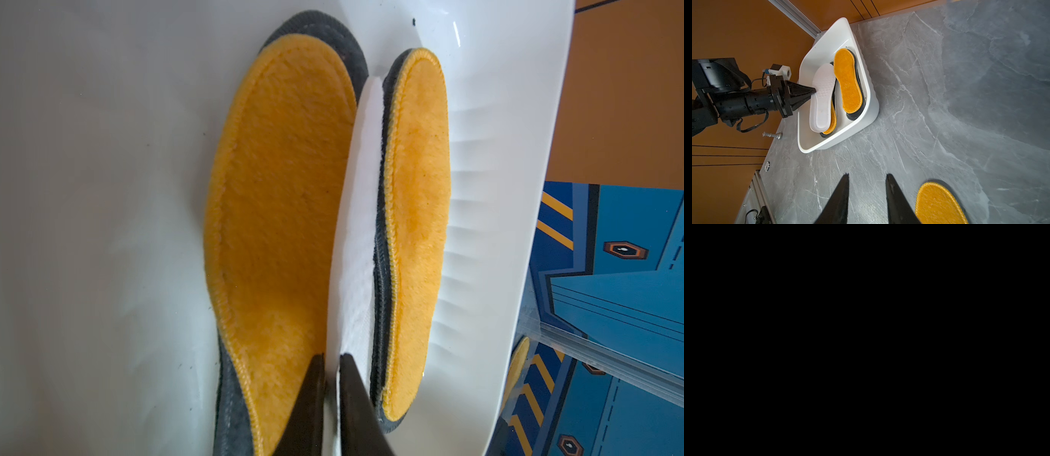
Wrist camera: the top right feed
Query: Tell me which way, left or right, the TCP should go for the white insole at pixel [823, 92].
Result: Left.
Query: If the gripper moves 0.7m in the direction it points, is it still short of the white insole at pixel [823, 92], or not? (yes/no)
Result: No.
